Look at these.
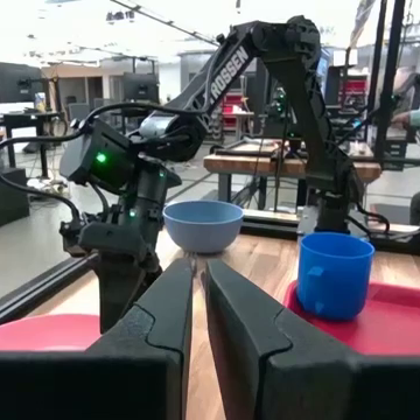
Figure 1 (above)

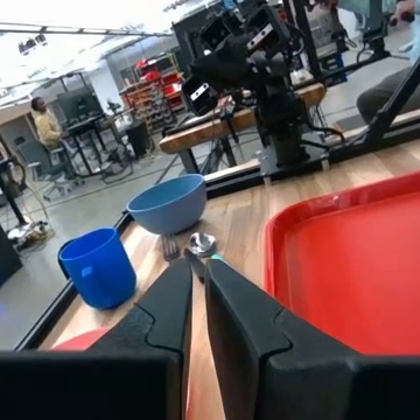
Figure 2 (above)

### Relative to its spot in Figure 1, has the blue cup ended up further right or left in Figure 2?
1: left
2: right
1

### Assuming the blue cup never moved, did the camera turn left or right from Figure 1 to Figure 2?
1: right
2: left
1

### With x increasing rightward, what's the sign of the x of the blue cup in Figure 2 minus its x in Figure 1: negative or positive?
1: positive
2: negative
2

